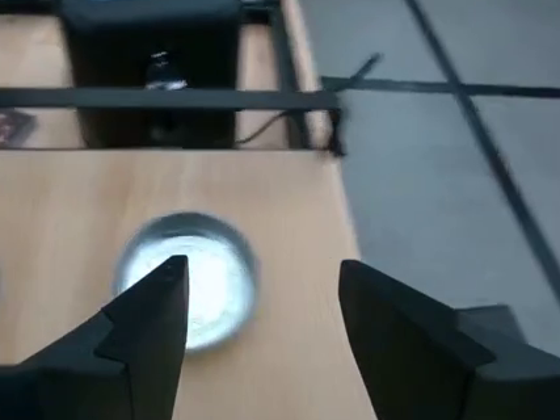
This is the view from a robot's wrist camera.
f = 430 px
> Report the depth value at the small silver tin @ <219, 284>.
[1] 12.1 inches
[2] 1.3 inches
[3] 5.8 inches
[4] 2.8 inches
[3]
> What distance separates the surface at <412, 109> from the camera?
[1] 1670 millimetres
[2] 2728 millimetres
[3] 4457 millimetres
[1]
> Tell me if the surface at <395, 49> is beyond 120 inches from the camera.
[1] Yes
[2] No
[2]
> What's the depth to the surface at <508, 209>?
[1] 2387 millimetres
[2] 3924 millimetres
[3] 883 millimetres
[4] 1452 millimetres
[4]
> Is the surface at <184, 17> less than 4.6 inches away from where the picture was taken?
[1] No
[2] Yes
[1]
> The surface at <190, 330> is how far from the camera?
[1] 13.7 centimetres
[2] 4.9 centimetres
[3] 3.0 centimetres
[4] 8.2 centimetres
[1]
